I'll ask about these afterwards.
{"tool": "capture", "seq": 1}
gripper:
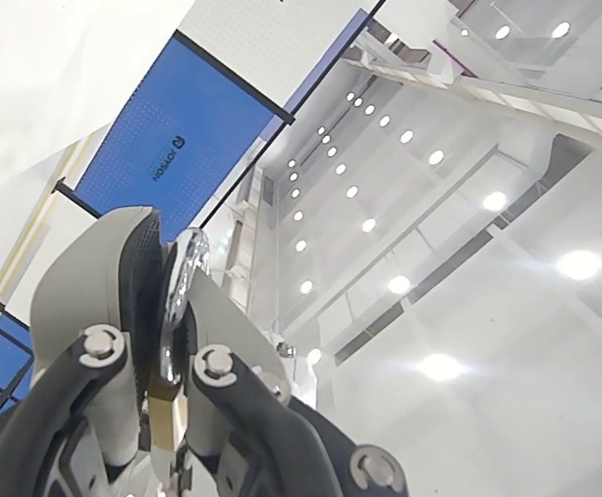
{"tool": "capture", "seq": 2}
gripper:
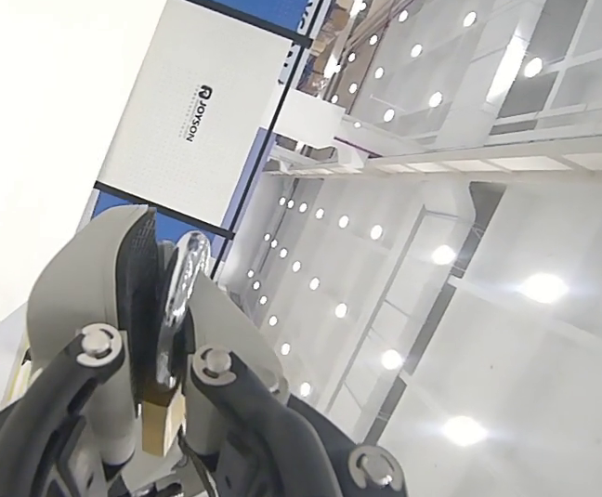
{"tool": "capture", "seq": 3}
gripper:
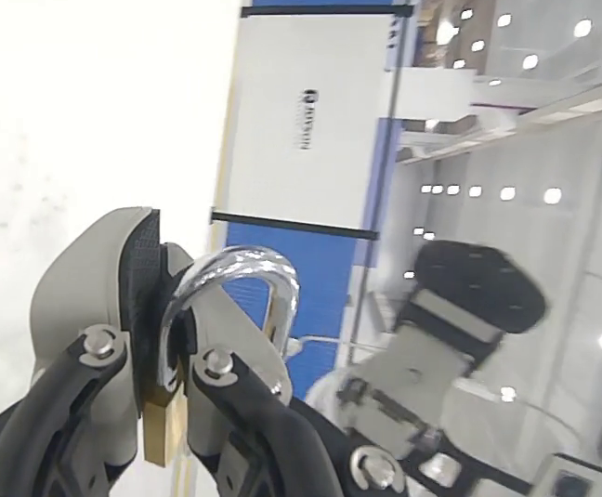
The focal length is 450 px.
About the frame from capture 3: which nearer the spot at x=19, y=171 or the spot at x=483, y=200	spot at x=19, y=171
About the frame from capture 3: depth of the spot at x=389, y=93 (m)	3.02
